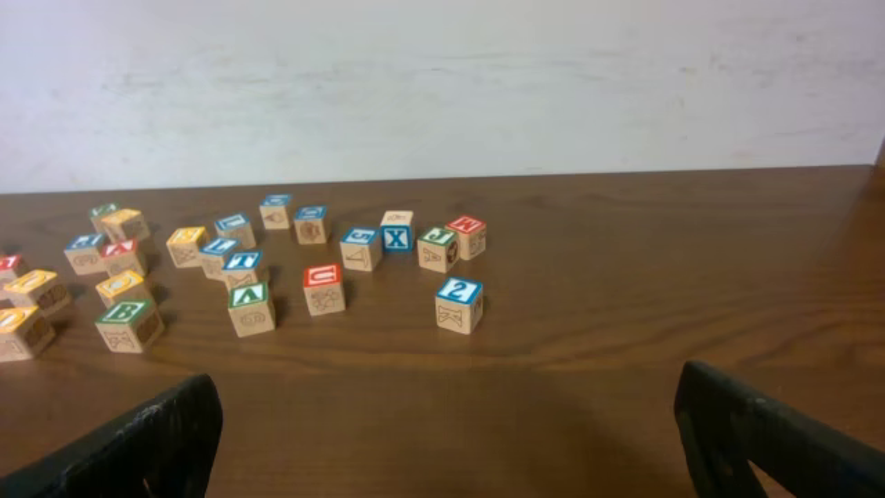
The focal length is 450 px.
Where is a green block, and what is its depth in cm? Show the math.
Position in the image: (246, 295)
Opposite edges: (229, 299), (267, 290)
Size in pixels = sqrt((267 - 229)^2 + (299 - 290)^2) = 39 px
Physical size ≈ 2.9 cm
Distance from the camera = focal length * physical size / size in pixels = 450 * 2.9 / 39 = 33.5 cm
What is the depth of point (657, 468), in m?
0.251
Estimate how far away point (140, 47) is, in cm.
54.3
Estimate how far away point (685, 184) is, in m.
0.562
